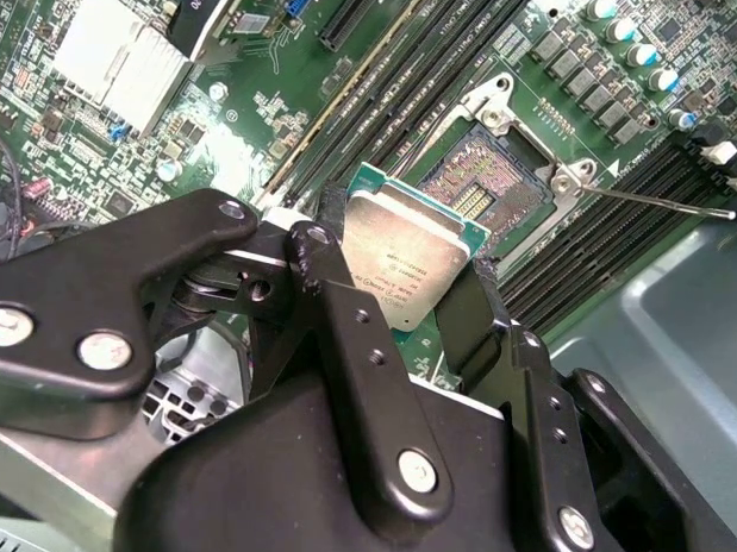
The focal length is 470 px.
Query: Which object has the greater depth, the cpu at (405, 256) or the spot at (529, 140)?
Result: the spot at (529, 140)
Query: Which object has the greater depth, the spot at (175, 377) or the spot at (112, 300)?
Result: the spot at (175, 377)
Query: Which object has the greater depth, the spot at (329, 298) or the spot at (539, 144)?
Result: the spot at (539, 144)
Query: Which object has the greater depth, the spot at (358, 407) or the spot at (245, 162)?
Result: the spot at (245, 162)
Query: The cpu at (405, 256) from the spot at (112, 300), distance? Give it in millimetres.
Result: Somewhere around 91 millimetres.
